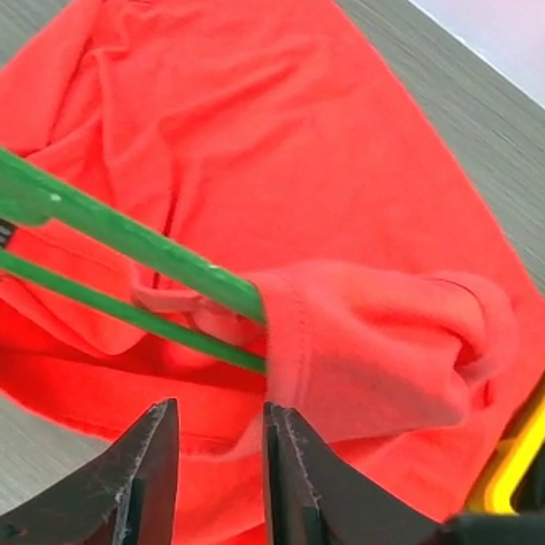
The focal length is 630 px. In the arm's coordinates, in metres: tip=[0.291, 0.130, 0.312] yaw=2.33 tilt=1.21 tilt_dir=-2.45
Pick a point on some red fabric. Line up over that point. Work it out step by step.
Red fabric: at (208, 95)
Spot straight below the gripper: (149, 508)
Error right in the picture ≈ 0.030 m
Error up in the picture ≈ 0.324 m
Picture right, in the arm's axes = (cos(yaw), sin(yaw)) = (cos(2.33), sin(2.33)) = (-0.688, 0.725)
Picture up, in the arm's axes = (-sin(yaw), cos(yaw)) = (-0.725, -0.688)
Move = error right * picture right + error up * picture up = 0.030 * (-0.688, 0.725) + 0.324 * (-0.725, -0.688) = (-0.256, -0.201) m
Target = tip + move = (0.291, 0.130) + (-0.256, -0.201) = (0.035, -0.071) m
Length of the move = sqrt((-0.256)^2 + (-0.201)^2) = 0.325 m
Lined up before moving (within 0.02 m)? 0.325 >= 0.02, so no
